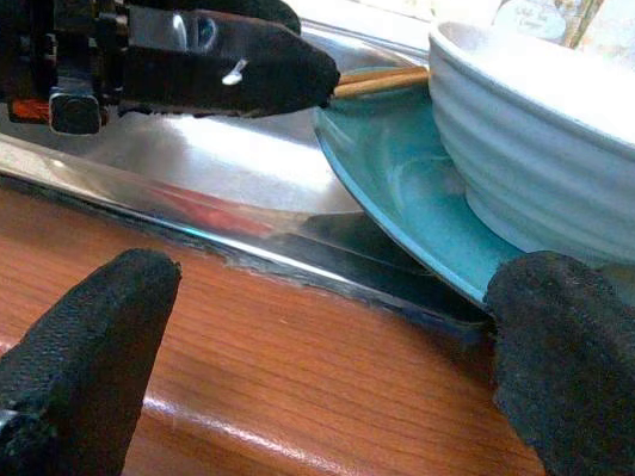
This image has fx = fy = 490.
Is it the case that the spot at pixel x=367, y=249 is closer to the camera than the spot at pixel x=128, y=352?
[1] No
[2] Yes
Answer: 1
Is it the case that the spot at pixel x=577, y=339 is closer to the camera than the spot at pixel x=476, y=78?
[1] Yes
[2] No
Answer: 1
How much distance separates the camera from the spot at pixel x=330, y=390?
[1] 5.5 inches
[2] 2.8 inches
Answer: 1
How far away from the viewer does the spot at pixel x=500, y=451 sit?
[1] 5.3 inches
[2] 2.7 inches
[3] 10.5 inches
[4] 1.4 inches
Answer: 1
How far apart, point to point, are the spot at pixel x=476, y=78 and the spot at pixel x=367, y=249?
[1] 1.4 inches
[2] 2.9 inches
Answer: 2
